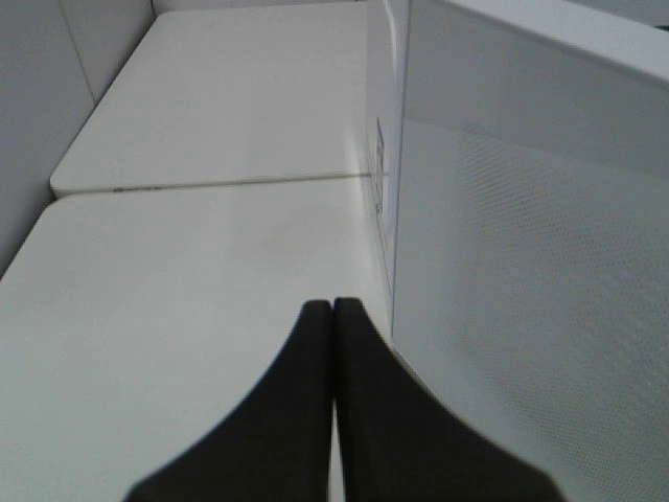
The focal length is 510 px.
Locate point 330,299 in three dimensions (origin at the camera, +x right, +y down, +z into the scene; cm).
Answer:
(-0.1, 5.9, 42.4)

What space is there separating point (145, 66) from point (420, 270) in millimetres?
734

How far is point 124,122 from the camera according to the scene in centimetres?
70.5

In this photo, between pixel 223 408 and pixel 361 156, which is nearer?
pixel 223 408

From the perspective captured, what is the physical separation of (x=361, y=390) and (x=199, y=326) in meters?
0.350

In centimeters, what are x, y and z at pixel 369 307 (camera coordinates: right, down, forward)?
(3.0, 6.4, 41.5)

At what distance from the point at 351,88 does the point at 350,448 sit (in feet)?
2.364

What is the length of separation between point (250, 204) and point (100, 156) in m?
0.228

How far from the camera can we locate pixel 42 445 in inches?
13.18

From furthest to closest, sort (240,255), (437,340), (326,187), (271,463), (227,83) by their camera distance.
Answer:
(227,83) > (326,187) > (240,255) > (437,340) > (271,463)

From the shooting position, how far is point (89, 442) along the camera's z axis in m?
0.333

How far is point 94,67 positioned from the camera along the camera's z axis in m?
0.765

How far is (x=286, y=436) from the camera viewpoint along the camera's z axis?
0.224 feet

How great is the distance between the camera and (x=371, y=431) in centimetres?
6.9

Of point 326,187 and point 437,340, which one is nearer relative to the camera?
point 437,340

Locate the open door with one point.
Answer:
(522, 261)

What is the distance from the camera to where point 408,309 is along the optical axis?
331 millimetres

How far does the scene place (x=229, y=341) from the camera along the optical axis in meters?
0.394
